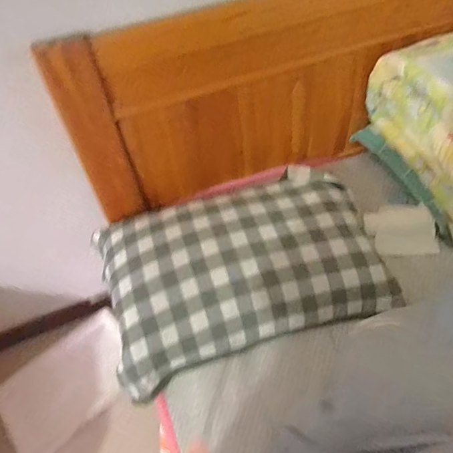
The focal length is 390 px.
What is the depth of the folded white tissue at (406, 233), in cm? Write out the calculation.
Edge pixels: (364, 228), (435, 228)
Real span ≈ 18.8 cm
Span in pixels = 435 - 364 = 71 px
Depth = focal length · real span / span in pixels = 390 · 18.8 / 71 = 103.3 cm
